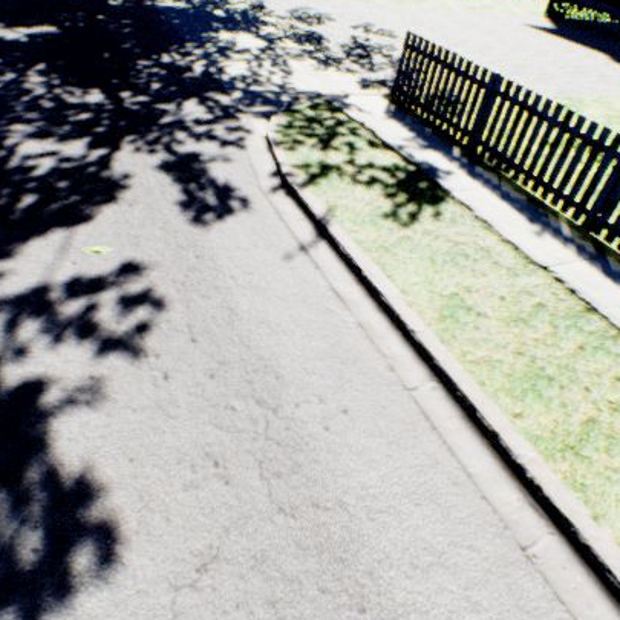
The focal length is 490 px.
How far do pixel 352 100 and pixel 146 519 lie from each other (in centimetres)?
819

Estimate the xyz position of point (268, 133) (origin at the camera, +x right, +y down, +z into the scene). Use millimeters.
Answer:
(-622, -2683, 7295)

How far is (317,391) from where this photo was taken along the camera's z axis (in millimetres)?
3931

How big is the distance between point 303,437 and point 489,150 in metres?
6.16

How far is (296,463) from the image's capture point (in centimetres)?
344

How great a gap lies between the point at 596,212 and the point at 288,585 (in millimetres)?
5933

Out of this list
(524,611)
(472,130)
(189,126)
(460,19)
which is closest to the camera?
(524,611)

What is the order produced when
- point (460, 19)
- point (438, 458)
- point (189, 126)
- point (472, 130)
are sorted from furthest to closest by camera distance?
point (460, 19)
point (472, 130)
point (189, 126)
point (438, 458)

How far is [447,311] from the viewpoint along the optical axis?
15.5 feet

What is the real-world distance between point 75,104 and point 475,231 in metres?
6.13

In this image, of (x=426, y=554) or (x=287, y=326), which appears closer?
(x=426, y=554)

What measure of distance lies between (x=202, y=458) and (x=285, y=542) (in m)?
0.77

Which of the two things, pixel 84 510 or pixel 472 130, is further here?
pixel 472 130

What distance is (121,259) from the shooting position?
4.78m

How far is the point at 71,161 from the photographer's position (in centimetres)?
602

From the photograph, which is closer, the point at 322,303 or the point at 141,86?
the point at 322,303

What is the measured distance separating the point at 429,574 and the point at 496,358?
1980 millimetres

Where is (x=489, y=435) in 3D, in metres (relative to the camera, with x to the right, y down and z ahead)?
(1.38, 0.95, 3.81)

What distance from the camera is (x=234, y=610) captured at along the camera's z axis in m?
2.74

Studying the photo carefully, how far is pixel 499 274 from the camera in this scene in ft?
17.5

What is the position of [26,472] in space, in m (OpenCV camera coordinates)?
(-1.76, 1.00, 3.12)

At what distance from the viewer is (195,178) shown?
6.16m

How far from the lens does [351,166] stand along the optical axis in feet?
22.5
